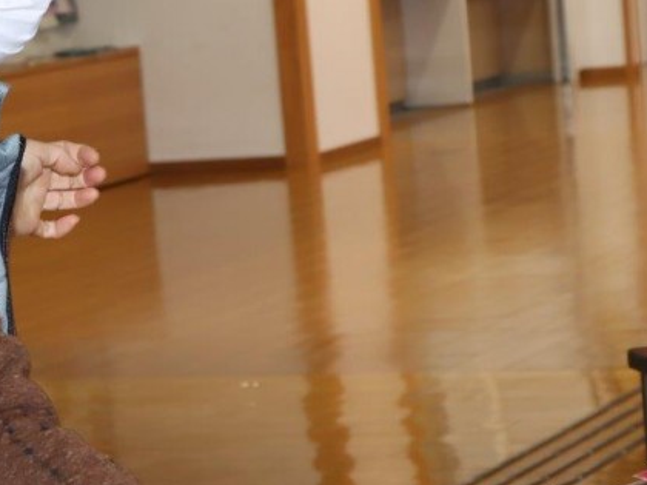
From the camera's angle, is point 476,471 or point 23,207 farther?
point 476,471

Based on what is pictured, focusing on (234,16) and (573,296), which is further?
(234,16)

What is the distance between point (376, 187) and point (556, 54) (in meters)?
5.52

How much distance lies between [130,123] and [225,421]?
554cm

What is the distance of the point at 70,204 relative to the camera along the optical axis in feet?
6.35

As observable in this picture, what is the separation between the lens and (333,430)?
488cm

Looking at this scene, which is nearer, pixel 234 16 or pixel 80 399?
pixel 80 399

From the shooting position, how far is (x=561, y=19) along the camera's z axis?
14474mm

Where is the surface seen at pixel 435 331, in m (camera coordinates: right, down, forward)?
(0.34, 0.28, 5.93)

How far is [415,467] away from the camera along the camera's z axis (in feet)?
14.7

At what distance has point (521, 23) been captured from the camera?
14.7 m

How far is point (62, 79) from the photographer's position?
9984 mm

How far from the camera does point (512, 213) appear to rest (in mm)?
8192

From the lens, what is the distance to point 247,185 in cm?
982

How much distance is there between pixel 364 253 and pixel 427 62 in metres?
6.04

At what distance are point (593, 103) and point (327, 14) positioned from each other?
9.03ft

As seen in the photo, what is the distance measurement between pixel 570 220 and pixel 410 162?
2515 mm

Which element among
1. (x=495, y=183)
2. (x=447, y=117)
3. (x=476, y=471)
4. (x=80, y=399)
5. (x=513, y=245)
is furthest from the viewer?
(x=447, y=117)

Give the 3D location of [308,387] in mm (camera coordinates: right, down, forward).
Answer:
(-41, 407, 5382)

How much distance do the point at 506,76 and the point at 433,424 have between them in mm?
10108

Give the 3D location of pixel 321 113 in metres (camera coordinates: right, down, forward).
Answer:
(-0.01, -0.71, 10.51)

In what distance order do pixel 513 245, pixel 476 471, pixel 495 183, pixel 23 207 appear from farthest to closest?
pixel 495 183 → pixel 513 245 → pixel 476 471 → pixel 23 207

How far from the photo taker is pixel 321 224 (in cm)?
831
